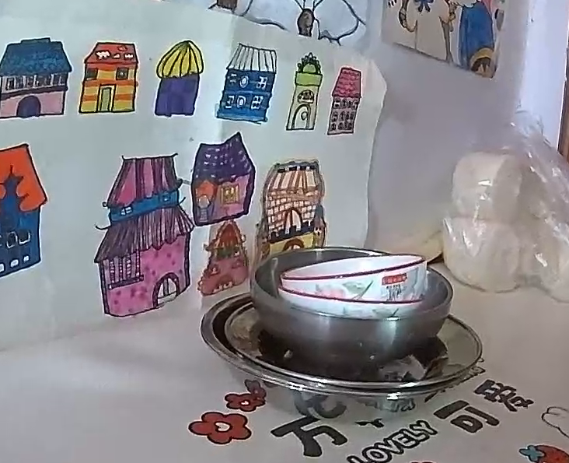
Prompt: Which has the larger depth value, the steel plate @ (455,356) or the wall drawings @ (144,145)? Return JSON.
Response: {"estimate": "wall drawings"}

